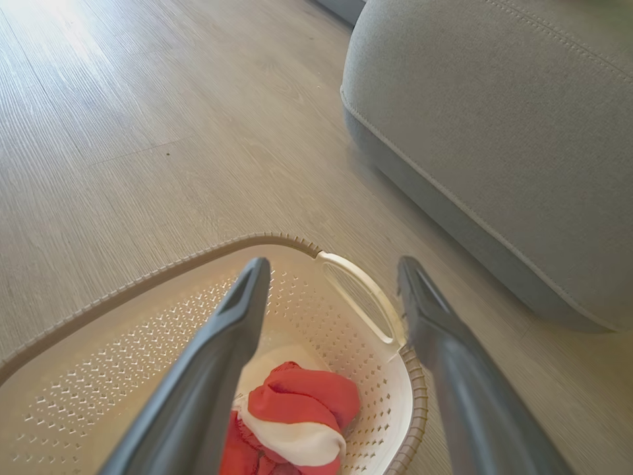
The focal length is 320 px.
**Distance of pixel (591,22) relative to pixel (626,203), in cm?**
My estimate is 19.4 centimetres.

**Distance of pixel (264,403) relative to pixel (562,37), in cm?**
My estimate is 45.7 centimetres.

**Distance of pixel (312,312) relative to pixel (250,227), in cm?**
My estimate is 20.4 centimetres.

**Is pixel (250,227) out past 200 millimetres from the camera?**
Yes

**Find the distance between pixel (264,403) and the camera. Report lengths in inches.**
Roughly 11.0 inches.

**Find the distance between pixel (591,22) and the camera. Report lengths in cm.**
I'd say 29.7 centimetres.

